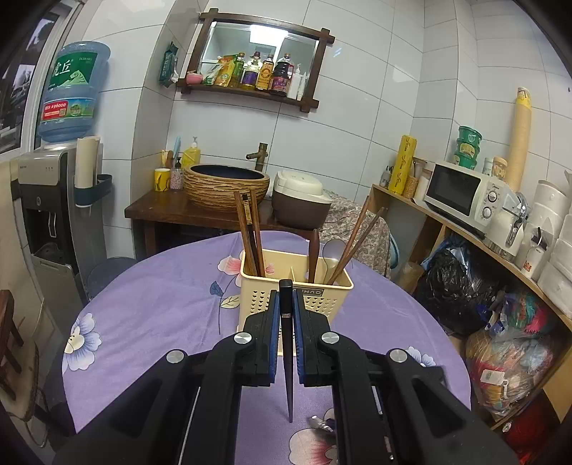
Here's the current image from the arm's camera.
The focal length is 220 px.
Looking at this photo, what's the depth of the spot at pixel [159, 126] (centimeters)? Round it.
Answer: The camera is 85cm from the spot at pixel [159, 126].
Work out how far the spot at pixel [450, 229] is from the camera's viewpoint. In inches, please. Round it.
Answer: About 30in from the camera.
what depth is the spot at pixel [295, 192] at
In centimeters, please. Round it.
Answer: It's about 77cm away.
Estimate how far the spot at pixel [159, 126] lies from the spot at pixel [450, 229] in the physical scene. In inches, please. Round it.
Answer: Somewhere around 57in.
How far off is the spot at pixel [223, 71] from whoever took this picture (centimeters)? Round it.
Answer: 83cm, roughly.
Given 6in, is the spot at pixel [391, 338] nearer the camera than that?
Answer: Nope.
